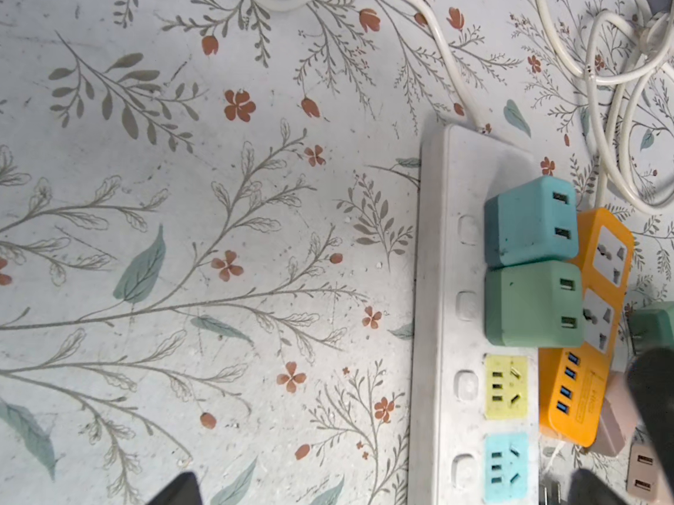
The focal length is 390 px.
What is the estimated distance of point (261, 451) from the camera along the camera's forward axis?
0.650 feet

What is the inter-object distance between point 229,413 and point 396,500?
10.7 centimetres

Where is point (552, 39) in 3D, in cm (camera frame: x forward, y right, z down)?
(32.1, 18.2, -16.8)

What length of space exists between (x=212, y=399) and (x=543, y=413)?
197 mm

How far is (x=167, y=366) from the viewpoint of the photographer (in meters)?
0.189

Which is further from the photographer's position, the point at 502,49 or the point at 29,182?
the point at 502,49

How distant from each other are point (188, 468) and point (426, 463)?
0.116m

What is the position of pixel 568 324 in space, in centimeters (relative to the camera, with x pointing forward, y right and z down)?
(18.7, 11.8, 3.4)

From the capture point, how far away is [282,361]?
8.16 inches

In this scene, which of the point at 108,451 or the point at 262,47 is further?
the point at 262,47

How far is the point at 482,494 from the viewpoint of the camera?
0.673 feet

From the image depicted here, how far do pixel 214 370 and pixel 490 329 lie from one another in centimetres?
14.5

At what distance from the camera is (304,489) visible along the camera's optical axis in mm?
202

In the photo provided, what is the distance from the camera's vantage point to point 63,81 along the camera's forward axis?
19.1 centimetres

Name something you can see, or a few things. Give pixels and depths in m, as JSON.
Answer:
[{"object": "power strip", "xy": [432, 256], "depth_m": 0.224}]

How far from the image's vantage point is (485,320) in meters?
0.218

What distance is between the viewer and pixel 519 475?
21.7 cm

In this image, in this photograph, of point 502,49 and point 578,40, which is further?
point 578,40
